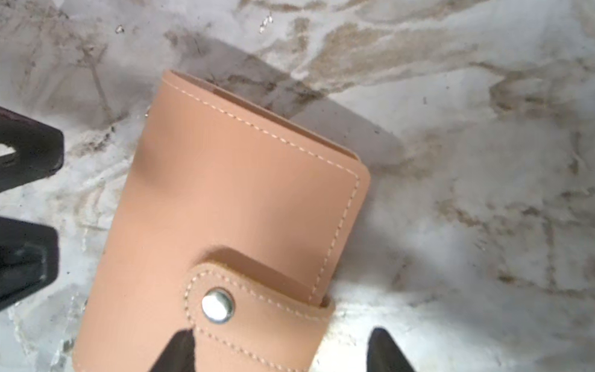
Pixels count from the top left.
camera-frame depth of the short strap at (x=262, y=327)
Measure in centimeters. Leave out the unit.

12.3

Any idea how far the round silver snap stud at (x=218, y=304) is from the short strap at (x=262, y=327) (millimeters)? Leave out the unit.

14

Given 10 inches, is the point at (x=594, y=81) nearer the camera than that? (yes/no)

yes

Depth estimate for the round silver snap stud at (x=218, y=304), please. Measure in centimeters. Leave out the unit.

12.3

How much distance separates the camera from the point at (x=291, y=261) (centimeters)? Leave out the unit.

12.0

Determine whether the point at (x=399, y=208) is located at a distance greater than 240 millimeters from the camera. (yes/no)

no

